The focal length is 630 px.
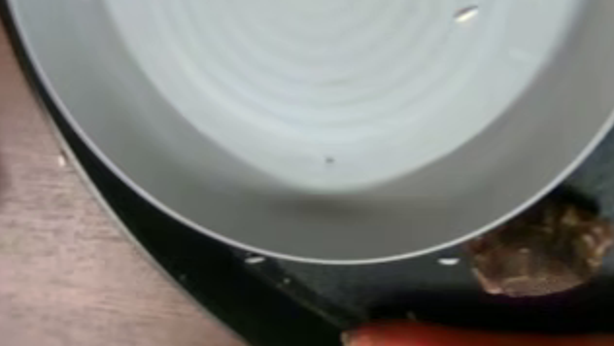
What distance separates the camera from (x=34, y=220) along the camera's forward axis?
0.863 feet

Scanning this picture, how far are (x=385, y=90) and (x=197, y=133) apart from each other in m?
0.068

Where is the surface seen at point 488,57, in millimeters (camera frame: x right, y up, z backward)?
(54, 34, -186)

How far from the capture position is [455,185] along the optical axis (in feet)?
0.657

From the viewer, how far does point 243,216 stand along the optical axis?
218mm

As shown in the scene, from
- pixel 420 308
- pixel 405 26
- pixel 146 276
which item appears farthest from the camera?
pixel 146 276

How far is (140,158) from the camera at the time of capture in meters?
0.218

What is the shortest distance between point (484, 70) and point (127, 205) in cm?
13.1

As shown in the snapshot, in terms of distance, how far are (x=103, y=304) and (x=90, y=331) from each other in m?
0.019

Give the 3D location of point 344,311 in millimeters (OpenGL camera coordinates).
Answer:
(14, -52, -238)

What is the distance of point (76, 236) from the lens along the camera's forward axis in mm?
261

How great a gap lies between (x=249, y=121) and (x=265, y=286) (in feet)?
0.215

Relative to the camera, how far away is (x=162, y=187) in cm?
21.7

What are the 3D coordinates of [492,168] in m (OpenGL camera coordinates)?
(0.058, 0.001, -0.195)

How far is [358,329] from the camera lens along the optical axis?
0.744ft

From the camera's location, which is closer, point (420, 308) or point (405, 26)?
point (405, 26)

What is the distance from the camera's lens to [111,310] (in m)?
0.275

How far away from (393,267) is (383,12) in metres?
0.090

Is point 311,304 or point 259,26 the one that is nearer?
point 259,26

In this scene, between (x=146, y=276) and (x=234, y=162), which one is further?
(x=146, y=276)

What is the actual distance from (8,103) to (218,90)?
89 mm

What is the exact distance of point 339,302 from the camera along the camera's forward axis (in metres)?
0.237

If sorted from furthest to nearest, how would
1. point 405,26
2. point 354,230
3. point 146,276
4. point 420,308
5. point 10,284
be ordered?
point 10,284
point 146,276
point 420,308
point 354,230
point 405,26
